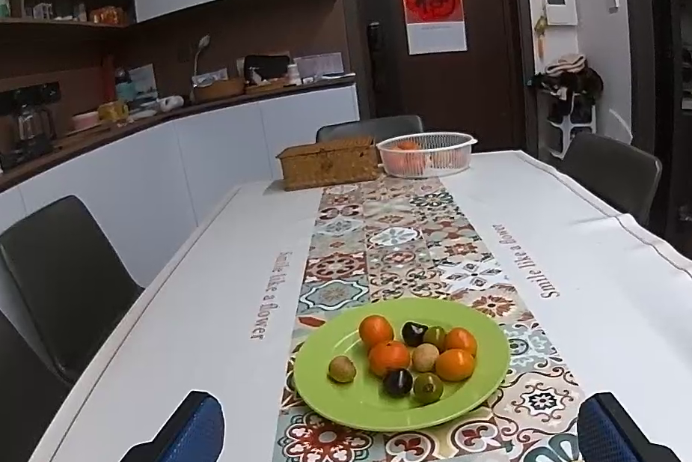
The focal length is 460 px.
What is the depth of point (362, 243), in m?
0.802
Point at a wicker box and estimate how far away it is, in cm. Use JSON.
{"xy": [345, 159], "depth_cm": 117.2}
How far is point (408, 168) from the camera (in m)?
1.157
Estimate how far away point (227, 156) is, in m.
2.038
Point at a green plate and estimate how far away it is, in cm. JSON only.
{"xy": [357, 406], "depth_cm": 41.1}
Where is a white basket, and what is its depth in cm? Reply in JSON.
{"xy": [444, 153], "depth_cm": 113.7}
